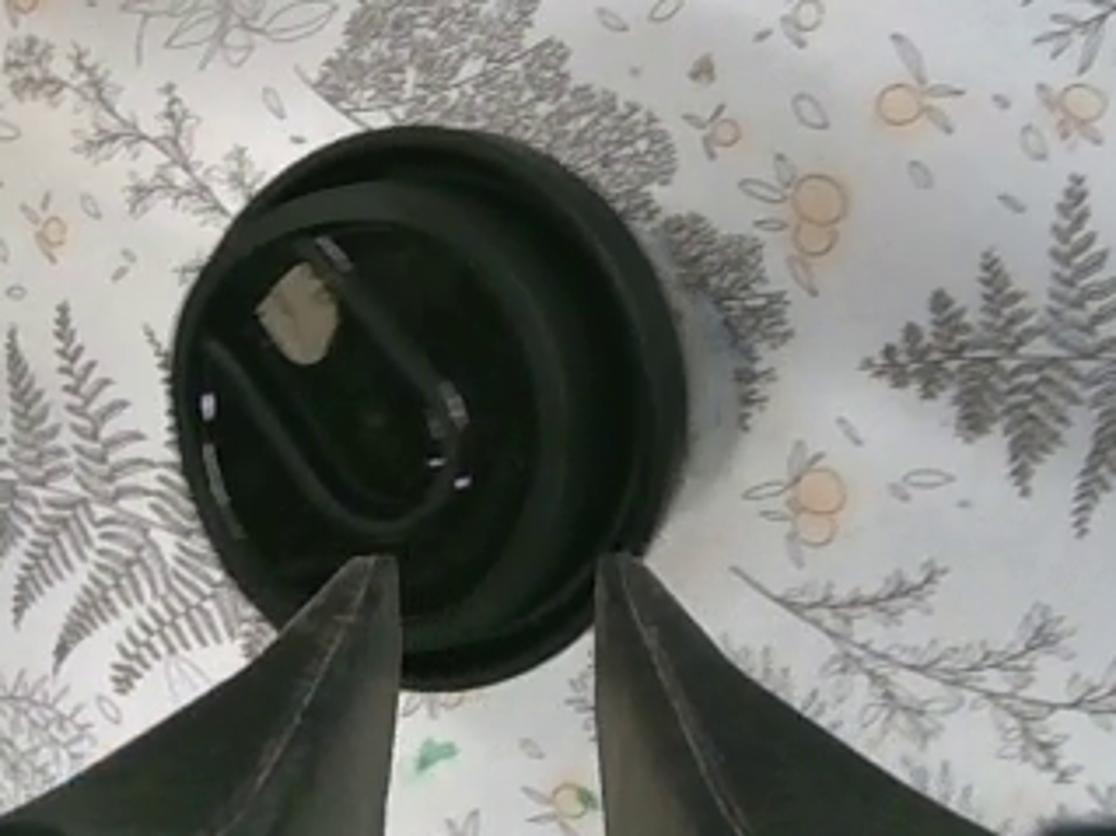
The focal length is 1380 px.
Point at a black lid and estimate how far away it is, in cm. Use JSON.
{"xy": [428, 348], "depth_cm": 20.1}
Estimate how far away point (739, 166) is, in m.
0.29
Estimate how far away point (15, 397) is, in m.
0.38
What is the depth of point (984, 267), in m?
0.27
